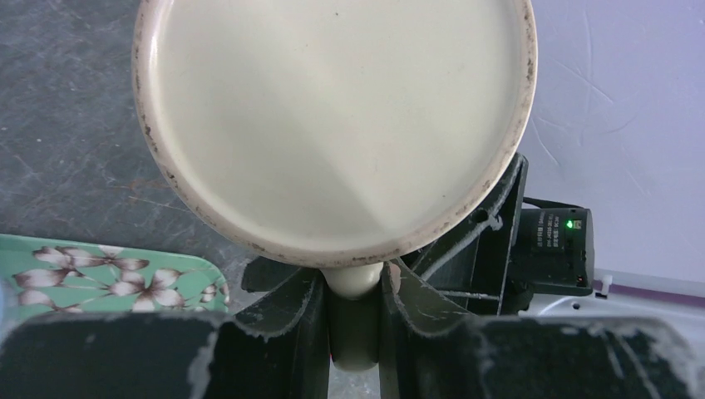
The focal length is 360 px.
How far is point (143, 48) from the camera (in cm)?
9.2
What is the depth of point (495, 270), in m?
0.195
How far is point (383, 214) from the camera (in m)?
0.093
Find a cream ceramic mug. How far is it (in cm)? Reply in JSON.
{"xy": [333, 111], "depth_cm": 9.2}
